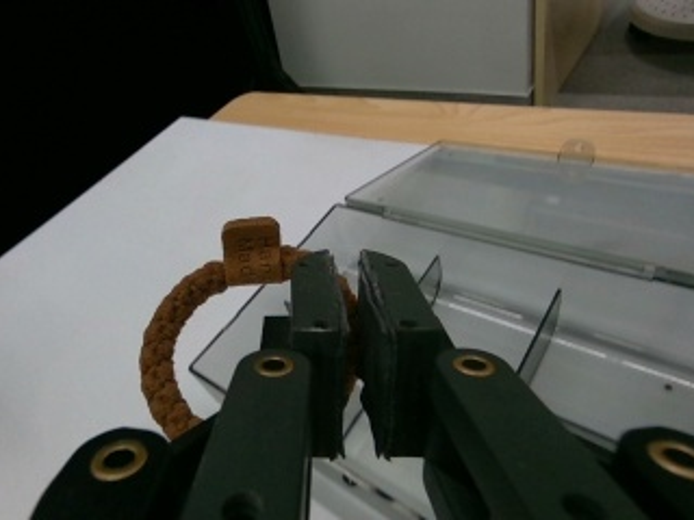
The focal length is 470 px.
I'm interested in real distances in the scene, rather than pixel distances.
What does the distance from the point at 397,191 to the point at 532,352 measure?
0.424 ft

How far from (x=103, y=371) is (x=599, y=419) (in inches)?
10.47

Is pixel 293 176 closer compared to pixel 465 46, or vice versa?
pixel 293 176

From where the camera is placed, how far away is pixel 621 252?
248mm

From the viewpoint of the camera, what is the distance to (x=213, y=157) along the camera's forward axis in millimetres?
447

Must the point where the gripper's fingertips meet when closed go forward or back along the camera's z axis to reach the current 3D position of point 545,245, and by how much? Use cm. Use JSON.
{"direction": "forward", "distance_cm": 9.8}

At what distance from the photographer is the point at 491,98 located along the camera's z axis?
1.507 meters

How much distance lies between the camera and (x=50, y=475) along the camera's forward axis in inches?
9.26

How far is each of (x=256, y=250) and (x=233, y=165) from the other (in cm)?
35.0

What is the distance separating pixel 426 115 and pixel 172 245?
0.842ft

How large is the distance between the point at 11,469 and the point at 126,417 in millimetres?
70

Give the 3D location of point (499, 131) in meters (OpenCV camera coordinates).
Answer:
(0.124, -0.106, 0.398)

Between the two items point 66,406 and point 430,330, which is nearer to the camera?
point 430,330

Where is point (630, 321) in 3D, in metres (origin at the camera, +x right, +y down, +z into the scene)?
(0.118, 0.026, 0.209)

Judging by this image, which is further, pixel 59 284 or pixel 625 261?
pixel 59 284

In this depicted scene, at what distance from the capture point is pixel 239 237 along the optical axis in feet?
0.311

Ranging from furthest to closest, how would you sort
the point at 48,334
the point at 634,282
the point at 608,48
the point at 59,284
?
the point at 608,48 → the point at 59,284 → the point at 48,334 → the point at 634,282

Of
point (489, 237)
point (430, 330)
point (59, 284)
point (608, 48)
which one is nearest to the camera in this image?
point (430, 330)

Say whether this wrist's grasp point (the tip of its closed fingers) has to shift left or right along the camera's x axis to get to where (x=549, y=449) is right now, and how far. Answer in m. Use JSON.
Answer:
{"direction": "right", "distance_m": 0.024}

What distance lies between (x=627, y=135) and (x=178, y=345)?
34.2cm

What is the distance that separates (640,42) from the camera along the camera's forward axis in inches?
64.16

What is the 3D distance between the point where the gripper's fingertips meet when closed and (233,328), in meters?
0.125

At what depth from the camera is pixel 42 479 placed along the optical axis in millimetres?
235

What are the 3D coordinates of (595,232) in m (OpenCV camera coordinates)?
(0.130, -0.014, 0.262)

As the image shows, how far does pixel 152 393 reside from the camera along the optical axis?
0.085 m

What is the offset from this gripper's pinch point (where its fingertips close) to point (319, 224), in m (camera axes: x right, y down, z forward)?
(-0.014, -0.026, 0.147)

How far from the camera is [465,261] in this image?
0.787 ft
